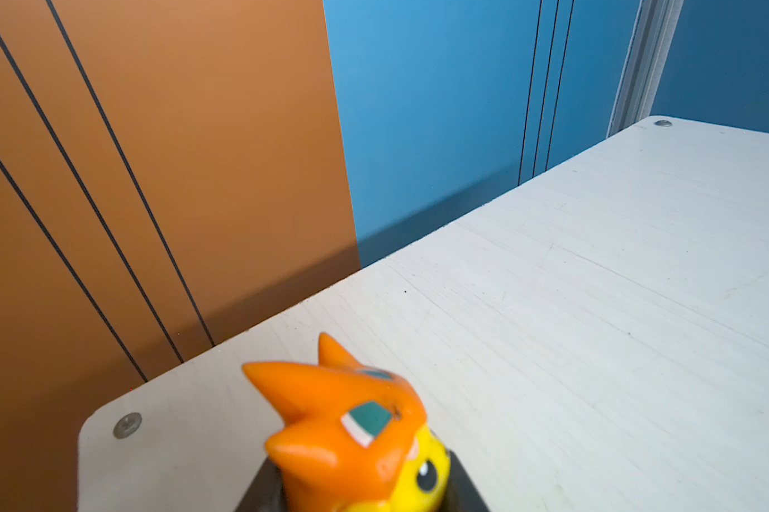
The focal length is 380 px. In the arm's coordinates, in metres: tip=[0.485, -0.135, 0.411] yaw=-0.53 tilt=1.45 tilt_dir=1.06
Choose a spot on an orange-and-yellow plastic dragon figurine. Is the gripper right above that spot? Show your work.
Orange-and-yellow plastic dragon figurine: at (349, 451)
Going straight down, the gripper lands at: (358, 475)
Error right in the image ≈ 0.001 m
Error up in the image ≈ -0.010 m (measured in the arm's xy plane; from this camera angle, the point appears above the landing spot)
Image right, in the arm's axes = (cos(yaw), sin(yaw)) = (cos(-0.53), sin(-0.53)) = (0.863, -0.506)
Image up, in the arm's axes = (-sin(yaw), cos(yaw)) = (0.506, 0.863)
Move = error right × image right + error up × image up = 0.001 × (0.863, -0.506) + (-0.010) × (0.506, 0.863) = (-0.004, -0.009) m
Goal = tip + move = (0.485, -0.135) + (-0.004, -0.009) = (0.481, -0.144) m
Distance to move = √((-0.004)² + (-0.009)²) = 0.010 m
Lined up (within 0.02 m)? 0.010 < 0.02, so yes
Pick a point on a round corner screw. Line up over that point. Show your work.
Round corner screw: at (126, 425)
Going straight down, the gripper lands at: (358, 475)
Error right in the image ≈ -0.111 m
Error up in the image ≈ 0.053 m
Image right, in the arm's axes = (cos(yaw), sin(yaw)) = (cos(-0.53), sin(-0.53)) = (0.863, -0.506)
Image up, in the arm's axes = (-sin(yaw), cos(yaw)) = (0.506, 0.863)
Move = error right × image right + error up × image up = -0.111 × (0.863, -0.506) + 0.053 × (0.506, 0.863) = (-0.069, 0.102) m
Goal = tip + move = (0.485, -0.135) + (-0.069, 0.102) = (0.416, -0.033) m
Distance to move = √((-0.069)² + 0.102²) = 0.123 m
Already lined up (within 0.02 m)? 0.123 ≥ 0.02, so no
